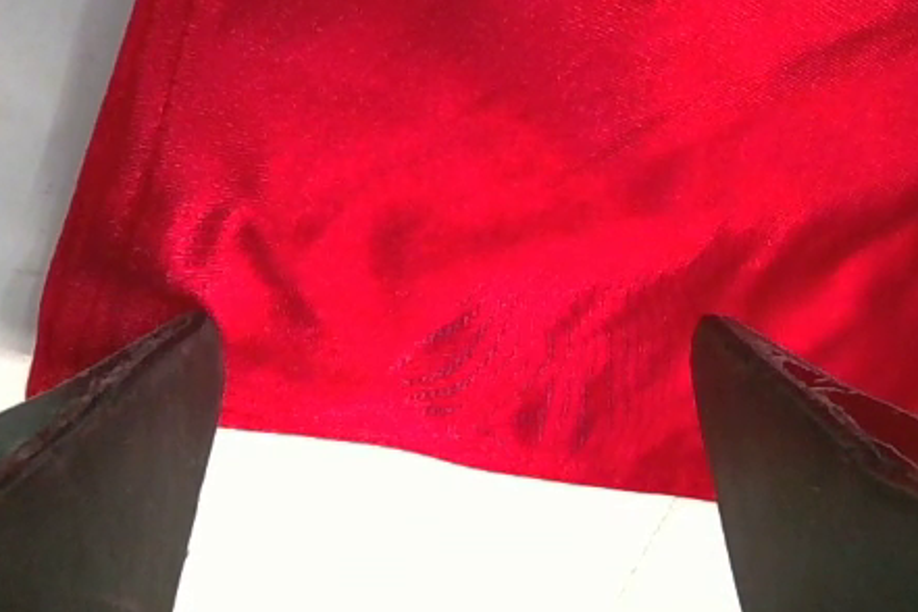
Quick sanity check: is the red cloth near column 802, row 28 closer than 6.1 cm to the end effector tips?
No
